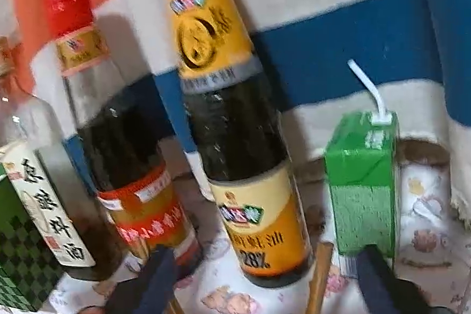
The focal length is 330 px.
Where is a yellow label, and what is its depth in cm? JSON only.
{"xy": [262, 217], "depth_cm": 21.0}
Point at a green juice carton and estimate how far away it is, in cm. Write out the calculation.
Location: (363, 147)
Opposite edges: (327, 177), (396, 176)
Apparent size = √((396 − 327)² + (177 − 176)²) = 69 px
Actual size ≈ 4.2 cm
Depth = focal length × actual size / apparent size = 330 × 4.2 / 69 = 20.1 cm
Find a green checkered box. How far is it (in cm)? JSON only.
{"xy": [12, 267], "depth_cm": 24.2}
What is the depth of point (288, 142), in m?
0.26
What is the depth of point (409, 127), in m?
0.23
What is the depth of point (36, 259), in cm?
27.8
